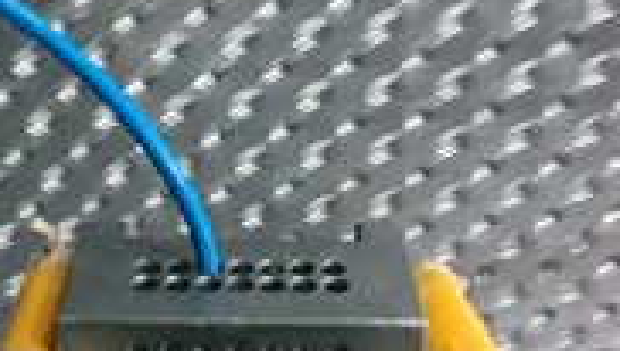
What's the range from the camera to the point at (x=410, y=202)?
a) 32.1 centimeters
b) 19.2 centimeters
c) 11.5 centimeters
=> a)
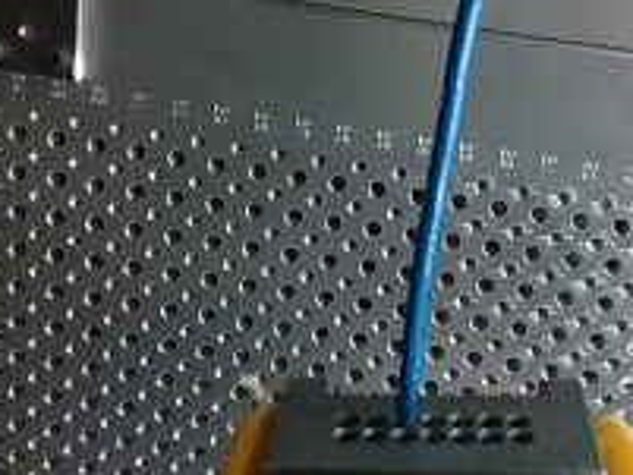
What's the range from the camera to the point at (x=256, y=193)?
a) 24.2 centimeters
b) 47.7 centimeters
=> b)
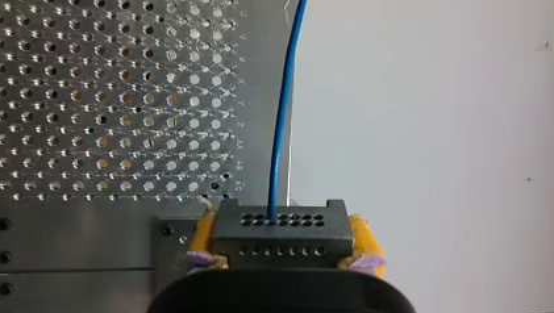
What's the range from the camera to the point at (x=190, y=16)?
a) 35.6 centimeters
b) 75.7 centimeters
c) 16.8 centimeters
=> a)
